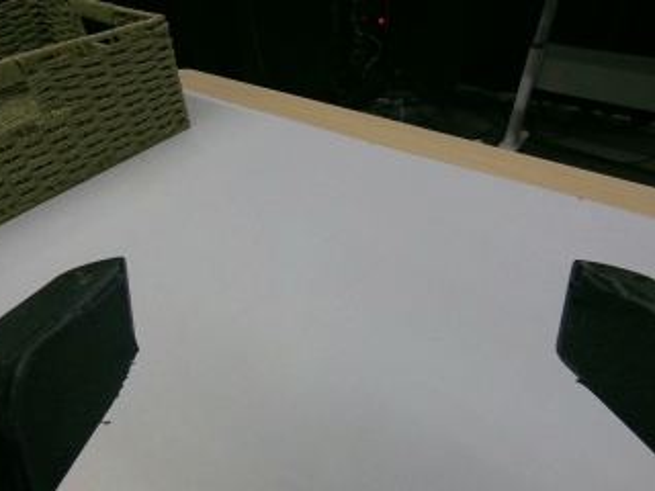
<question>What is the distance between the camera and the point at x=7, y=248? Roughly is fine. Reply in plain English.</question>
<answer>About 13 inches.</answer>
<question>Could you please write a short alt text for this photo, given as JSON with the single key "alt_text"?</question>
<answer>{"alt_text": "A pale tabletop seen between two dark gripper fingers, with a woven container at the upper left and a dark background."}</answer>
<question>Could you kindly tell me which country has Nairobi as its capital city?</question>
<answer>Kenya</answer>
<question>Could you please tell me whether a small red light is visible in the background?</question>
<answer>Yes, a small red light is glowing in the dark background.</answer>
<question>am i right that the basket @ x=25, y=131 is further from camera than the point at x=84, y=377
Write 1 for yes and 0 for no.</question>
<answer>1</answer>
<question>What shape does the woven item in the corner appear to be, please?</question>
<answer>Rectangular and box-like</answer>
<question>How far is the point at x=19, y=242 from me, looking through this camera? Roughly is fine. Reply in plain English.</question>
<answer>It's about 14 inches away.</answer>
